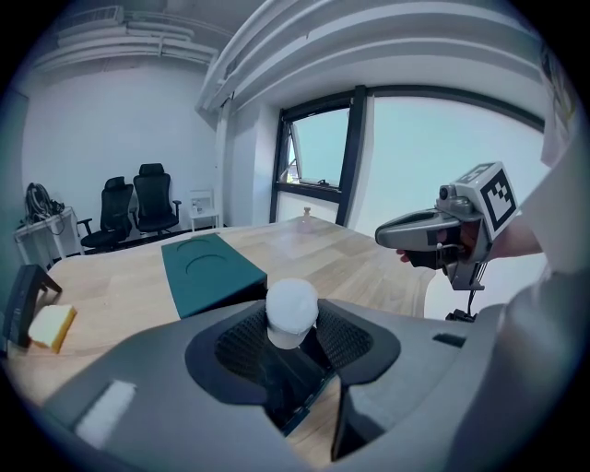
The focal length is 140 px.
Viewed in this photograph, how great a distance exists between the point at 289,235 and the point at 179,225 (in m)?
2.262

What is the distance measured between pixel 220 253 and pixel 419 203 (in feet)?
3.761

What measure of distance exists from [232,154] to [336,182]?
155.9 centimetres

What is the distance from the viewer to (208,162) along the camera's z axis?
6.267 ft

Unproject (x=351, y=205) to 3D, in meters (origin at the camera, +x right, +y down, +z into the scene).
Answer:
(0.465, -0.237, 1.076)

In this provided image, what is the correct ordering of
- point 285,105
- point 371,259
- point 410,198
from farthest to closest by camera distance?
1. point 285,105
2. point 410,198
3. point 371,259

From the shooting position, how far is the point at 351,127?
0.865m

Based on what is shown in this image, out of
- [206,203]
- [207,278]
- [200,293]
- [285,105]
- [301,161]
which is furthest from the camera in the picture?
[206,203]

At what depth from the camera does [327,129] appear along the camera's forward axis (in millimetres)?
1179

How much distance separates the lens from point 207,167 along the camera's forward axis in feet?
6.338

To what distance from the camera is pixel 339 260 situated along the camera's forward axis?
0.452 m

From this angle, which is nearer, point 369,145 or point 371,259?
point 371,259

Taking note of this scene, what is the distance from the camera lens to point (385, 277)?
1.233 ft

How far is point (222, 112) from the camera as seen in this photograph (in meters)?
1.391

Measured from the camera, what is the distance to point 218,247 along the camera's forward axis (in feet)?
1.009

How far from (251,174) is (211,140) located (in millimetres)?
1234

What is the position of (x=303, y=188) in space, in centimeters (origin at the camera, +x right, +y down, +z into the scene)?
(9.1, -45.5, 134.3)

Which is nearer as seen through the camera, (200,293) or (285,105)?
(200,293)

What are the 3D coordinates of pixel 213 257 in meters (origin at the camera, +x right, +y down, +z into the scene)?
(-0.171, 0.050, 0.267)

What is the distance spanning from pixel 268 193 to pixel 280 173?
10.90 inches

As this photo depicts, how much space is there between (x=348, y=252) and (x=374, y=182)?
75.0 centimetres

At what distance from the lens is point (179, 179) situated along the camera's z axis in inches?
65.91

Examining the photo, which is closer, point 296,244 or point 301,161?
point 296,244
